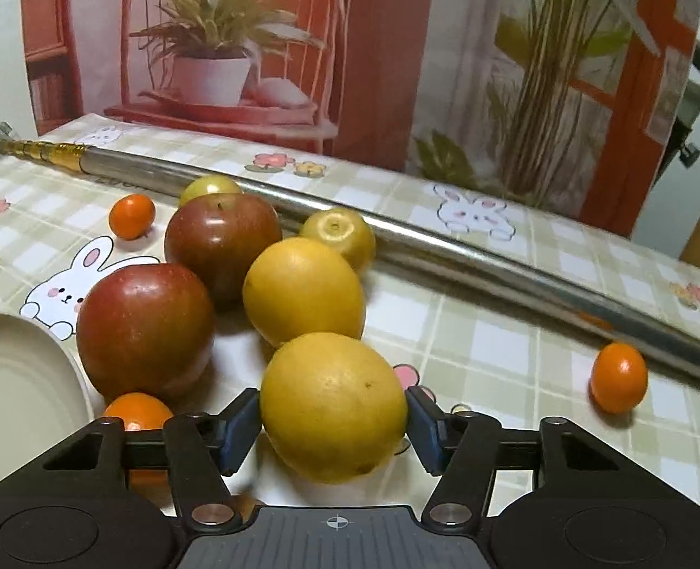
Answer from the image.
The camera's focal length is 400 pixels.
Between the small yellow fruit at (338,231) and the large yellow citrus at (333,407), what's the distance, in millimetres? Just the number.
130

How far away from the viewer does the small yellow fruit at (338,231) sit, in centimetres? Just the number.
23

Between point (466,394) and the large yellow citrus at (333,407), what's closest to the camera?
large yellow citrus at (333,407)

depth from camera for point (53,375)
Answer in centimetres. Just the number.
16

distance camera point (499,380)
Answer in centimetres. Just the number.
21

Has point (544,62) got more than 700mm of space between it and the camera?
no

